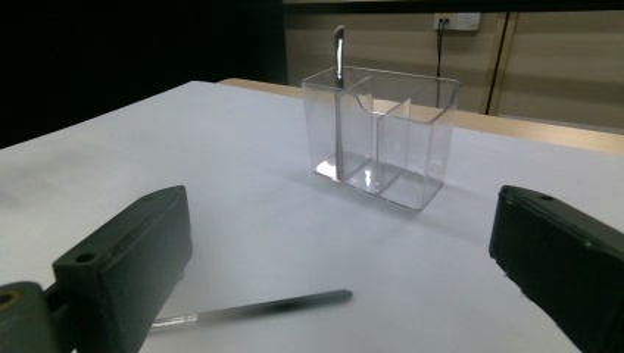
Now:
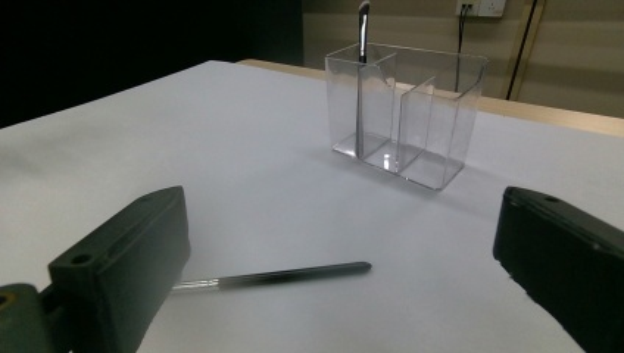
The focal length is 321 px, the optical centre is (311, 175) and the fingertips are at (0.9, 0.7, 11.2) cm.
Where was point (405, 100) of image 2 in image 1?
[381, 124]
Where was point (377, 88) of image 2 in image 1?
[354, 112]
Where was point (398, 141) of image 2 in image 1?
[377, 162]
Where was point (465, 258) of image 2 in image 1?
[447, 279]
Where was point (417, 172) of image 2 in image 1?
[397, 193]
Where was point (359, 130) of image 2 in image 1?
[339, 151]
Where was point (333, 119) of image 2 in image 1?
[313, 142]
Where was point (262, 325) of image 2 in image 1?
out of view
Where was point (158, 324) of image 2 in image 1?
out of view
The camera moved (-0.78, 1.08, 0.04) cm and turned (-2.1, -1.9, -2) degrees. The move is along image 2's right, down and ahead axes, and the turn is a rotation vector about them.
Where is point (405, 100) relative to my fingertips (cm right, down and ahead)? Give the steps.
In image 1: (381, 124)
Lens distortion: small
Without the rotation = (381, 124) rotated by (2.1, 1.9, 2) degrees = (395, 114)
Shift in y = 114 − 100 = 14 px
Pixels from centre = 114 − 175 = -61 px
Depth = (focal length × move down − pixels from centre × move ahead) ÷ shift = (321 × 1.08 − (-61) × 0.04) ÷ 14 = (346.68 − (-2.44)) ÷ 14 = 349.12 ÷ 14 = 24.9 cm
Right of the camera = (x − centre x) × depth ÷ focal length = (405 − 311) × 24.9 ÷ 321 = 7.3 cm
Down from the camera = (y − centre y) × depth ÷ focal length = (100 − 175) × 24.9 ÷ 321 = -5.8 cm
Offset = (right, down, depth) − fingertips = (7.3, -5.8, 24.9) − (0.9, 0.7, 11.2) = (6.4, -6.5, 13.7) cm
Between the fingers? no
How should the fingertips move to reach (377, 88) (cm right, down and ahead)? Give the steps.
In image 1: (354, 112)
Lens distortion: small
Without the rotation = (354, 112) rotated by (2.1, 1.9, 2) degrees = (368, 101)
Shift in y = 101 − 88 = 13 px
Pixels from centre = 101 − 175 = -74 px
Depth = (focal length × move down − pixels from centre × move ahead) ÷ shift = (321 × 1.08 − (-74) × 0.04) ÷ 13 = (346.68 − (-2.96)) ÷ 13 = 349.64 ÷ 13 = 26.9 cm
Right of the camera = (x − centre x) × depth ÷ focal length = (377 − 311) × 26.9 ÷ 321 = 5.5 cm
Down from the camera = (y − centre y) × depth ÷ focal length = (88 − 175) × 26.9 ÷ 321 = -7.3 cm
Offset = (right, down, depth) − fingertips = (5.5, -7.3, 26.9) − (0.9, 0.7, 11.2) = (4.6, -8.0, 15.7) cm
Between the fingers? no
